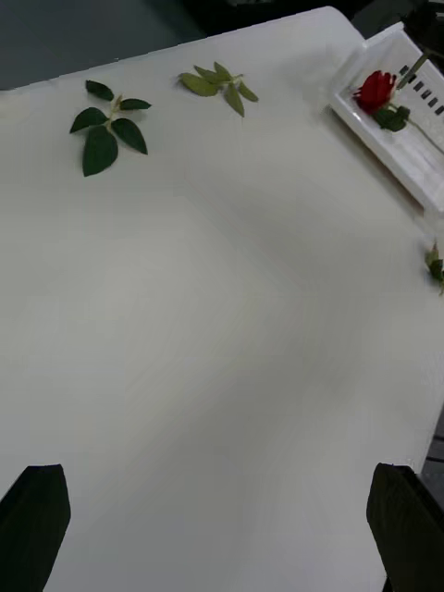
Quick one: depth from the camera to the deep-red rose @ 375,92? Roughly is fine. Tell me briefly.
75 cm from the camera.
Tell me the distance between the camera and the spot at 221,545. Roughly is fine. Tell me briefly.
Close to 35 cm.
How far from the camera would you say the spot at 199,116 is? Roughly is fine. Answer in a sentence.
It's about 56 cm away.
